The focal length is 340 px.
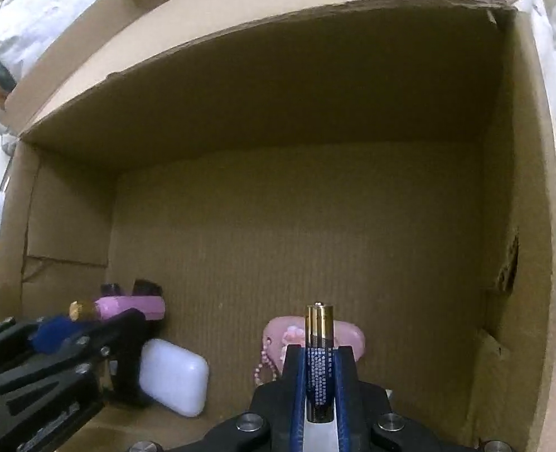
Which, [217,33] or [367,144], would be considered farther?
[367,144]

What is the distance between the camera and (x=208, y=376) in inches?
7.72

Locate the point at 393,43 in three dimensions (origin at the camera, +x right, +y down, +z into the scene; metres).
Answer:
(0.035, -0.061, 0.096)

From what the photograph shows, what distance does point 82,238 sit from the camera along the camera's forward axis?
0.239 meters

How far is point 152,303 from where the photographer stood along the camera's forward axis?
201mm

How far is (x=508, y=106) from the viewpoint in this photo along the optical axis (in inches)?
3.35

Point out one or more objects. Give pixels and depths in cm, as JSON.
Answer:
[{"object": "pink charm case", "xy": [354, 336], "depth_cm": 15.7}, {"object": "box", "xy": [529, 162], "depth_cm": 6.9}, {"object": "pink bottle", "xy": [124, 303], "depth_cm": 18.2}]

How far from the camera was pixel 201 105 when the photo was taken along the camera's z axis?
0.157 meters

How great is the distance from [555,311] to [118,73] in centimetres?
17.2

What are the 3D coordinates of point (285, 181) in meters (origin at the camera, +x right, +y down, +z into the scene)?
(0.004, -0.026, 0.201)

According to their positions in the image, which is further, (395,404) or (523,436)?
(395,404)

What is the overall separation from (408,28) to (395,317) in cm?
13.0

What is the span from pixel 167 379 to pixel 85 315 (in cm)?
6.6

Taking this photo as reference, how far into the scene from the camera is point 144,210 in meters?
0.251

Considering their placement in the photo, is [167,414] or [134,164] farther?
[134,164]

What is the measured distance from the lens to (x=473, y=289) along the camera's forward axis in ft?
0.471

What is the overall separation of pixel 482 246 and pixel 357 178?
0.075 meters

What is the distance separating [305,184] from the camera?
7.67 inches
